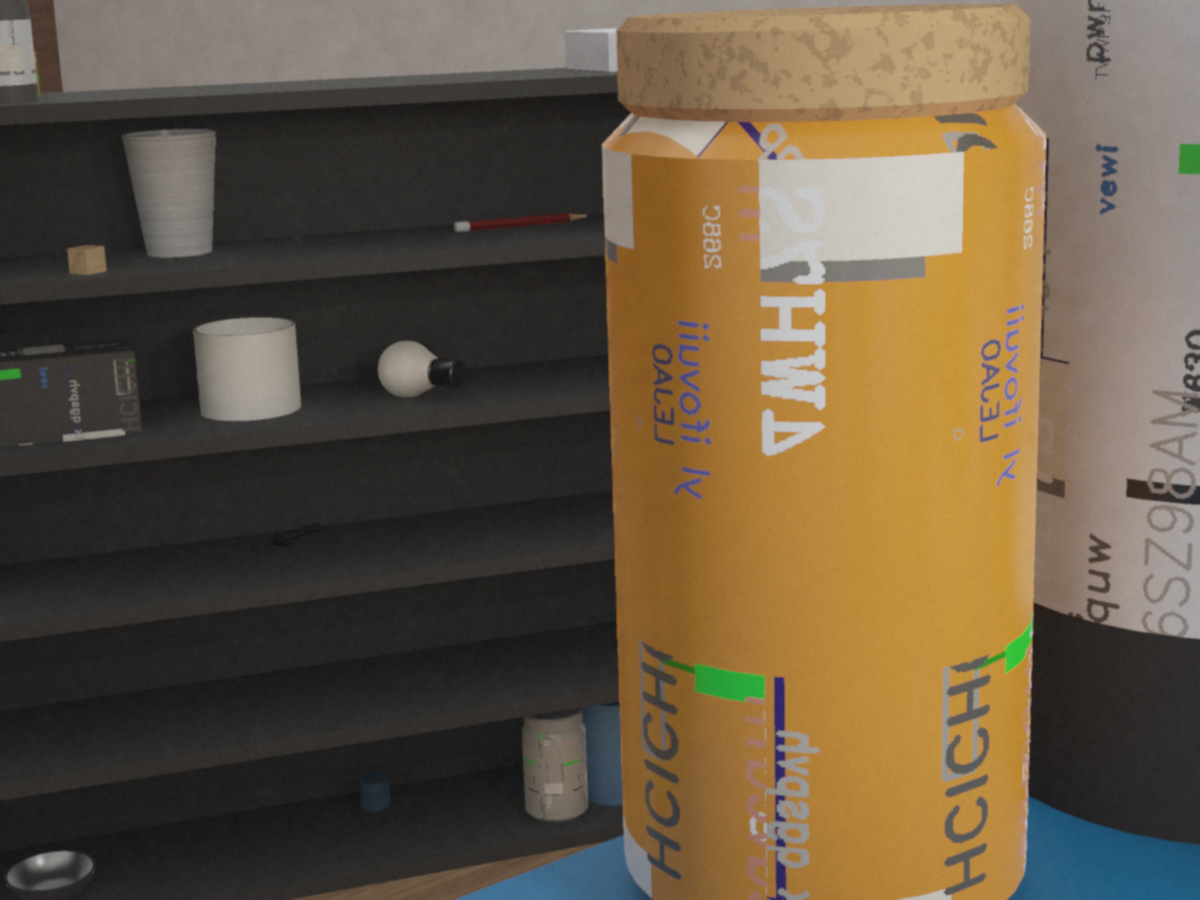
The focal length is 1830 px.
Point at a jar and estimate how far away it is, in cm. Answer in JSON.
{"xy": [825, 448], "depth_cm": 27.3}
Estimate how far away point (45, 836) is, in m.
1.808
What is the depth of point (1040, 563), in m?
0.345
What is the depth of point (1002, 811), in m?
0.301
